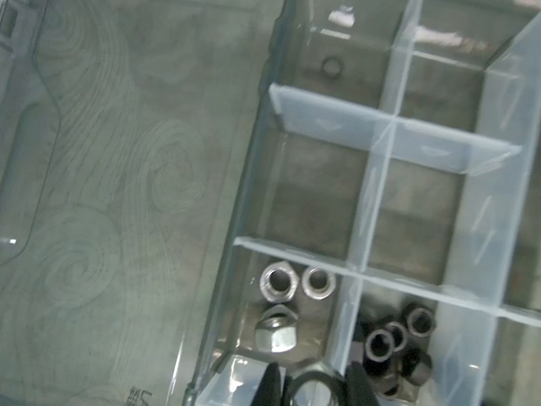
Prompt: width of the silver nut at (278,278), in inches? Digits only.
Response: 1.0

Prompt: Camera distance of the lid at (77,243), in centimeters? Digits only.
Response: 19.3

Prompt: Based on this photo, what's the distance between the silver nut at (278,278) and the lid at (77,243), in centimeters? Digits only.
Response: 14.2

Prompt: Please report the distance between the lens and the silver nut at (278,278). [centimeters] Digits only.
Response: 18.8

